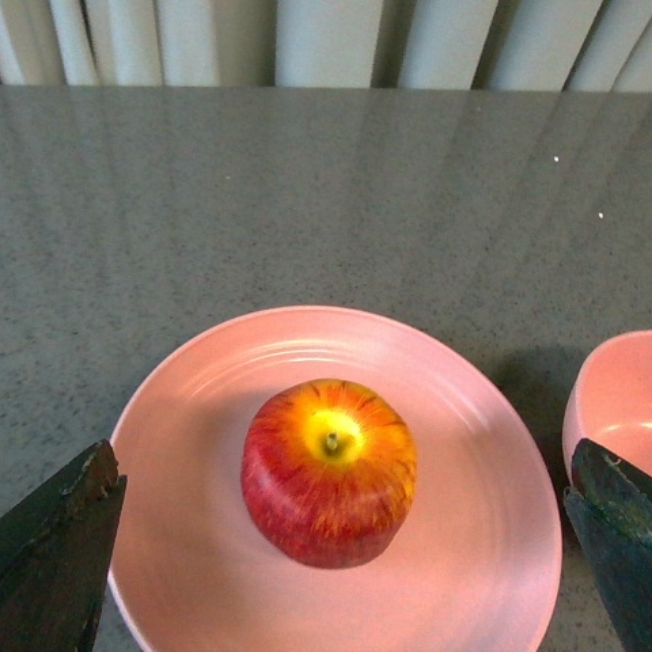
Looking at the picture, what's the actual width of the apple?
Answer:
~2.5in.
